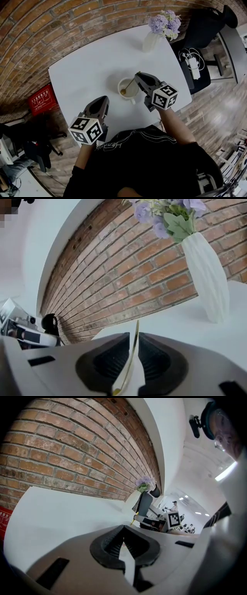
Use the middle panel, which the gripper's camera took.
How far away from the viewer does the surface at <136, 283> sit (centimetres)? 41.4 centimetres.
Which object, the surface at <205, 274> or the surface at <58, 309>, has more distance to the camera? The surface at <58, 309>.
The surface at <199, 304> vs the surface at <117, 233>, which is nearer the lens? The surface at <199, 304>.
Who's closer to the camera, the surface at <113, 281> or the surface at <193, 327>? The surface at <193, 327>.
